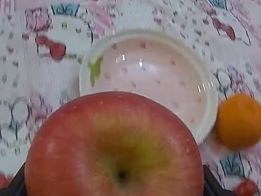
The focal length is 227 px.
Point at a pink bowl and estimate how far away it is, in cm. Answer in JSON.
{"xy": [146, 69], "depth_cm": 34.4}
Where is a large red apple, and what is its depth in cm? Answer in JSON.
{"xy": [114, 175], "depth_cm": 8.1}
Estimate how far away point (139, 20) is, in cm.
38.8
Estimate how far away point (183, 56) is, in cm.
34.8
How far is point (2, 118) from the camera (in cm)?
26.9
